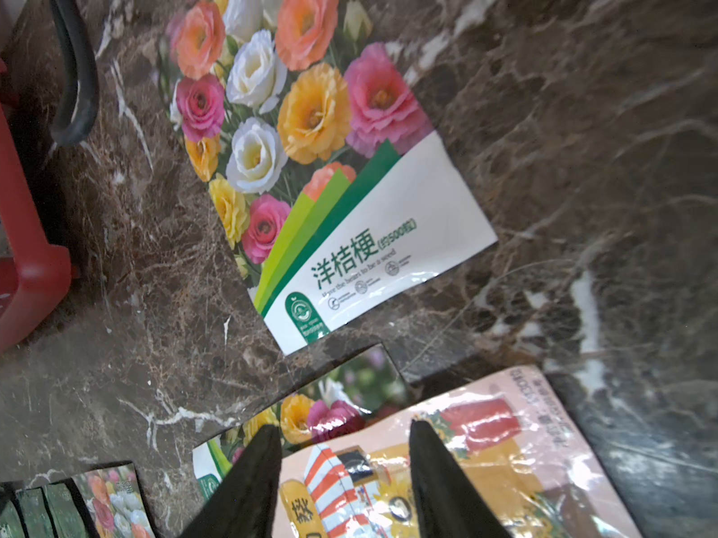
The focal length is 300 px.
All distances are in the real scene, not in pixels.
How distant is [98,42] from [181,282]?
6.15 inches

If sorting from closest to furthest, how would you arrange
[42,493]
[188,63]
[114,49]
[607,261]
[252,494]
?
[252,494]
[607,261]
[188,63]
[114,49]
[42,493]

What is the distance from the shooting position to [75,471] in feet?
1.008

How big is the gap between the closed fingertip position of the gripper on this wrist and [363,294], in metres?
0.057

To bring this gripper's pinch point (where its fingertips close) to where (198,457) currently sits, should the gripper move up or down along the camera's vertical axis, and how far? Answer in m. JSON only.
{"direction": "down", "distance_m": 0.071}

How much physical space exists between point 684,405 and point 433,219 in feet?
0.307

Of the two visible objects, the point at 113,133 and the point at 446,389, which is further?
the point at 113,133

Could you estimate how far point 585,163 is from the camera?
99 mm

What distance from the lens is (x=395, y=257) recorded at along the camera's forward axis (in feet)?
0.415

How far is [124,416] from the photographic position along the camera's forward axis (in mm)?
243

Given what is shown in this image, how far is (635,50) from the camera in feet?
0.296

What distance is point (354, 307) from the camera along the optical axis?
0.139 m

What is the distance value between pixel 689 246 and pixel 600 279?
0.072 feet

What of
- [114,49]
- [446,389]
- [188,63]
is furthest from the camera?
[114,49]

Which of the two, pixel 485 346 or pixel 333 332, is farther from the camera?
pixel 333 332

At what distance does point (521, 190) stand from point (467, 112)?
0.104 ft

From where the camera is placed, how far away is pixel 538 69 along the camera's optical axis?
10.0 cm

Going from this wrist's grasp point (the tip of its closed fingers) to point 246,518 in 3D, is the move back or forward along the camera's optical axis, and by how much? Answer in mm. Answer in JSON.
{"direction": "back", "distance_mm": 30}

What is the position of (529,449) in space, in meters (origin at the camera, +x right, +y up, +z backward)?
(0.062, -0.061, -0.114)

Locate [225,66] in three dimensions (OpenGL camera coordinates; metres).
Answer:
(-0.068, 0.095, -0.148)

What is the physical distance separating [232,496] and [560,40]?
0.482 ft

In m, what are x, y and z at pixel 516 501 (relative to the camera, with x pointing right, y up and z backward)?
(0.060, -0.083, -0.119)

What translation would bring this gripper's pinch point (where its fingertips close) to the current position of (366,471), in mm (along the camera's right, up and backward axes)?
(8, -41, -51)

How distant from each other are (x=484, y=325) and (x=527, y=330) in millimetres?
14

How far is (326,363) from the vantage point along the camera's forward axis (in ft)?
0.503

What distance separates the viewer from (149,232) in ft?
0.636

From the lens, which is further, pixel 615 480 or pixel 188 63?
pixel 188 63
